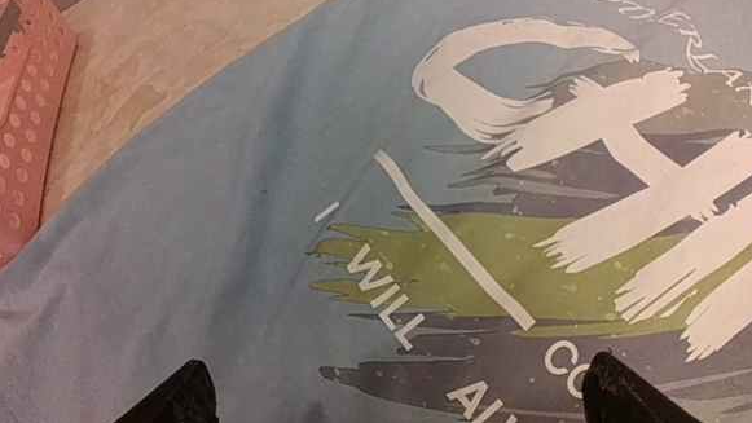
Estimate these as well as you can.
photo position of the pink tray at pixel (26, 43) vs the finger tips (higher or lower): higher
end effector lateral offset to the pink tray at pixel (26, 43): left by 23.5 centimetres
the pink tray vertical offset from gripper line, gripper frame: up by 5.7 centimetres
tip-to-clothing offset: right by 6.3 centimetres, then up by 2.1 centimetres, then forward by 11.1 centimetres
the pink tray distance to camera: 22.1 centimetres
